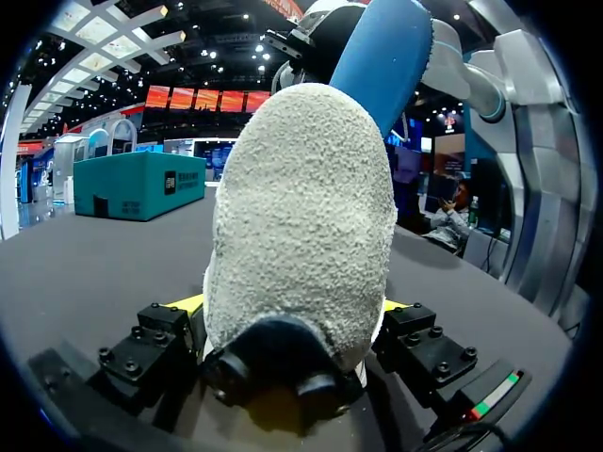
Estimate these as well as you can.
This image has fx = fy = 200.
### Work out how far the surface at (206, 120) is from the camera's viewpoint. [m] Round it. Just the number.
4.58

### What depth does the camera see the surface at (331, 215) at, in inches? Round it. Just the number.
2

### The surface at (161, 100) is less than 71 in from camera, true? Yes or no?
no

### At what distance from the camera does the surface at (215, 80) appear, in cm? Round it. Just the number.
423

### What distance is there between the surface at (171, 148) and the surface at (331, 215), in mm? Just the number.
5967

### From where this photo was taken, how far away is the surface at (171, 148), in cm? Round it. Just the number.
446

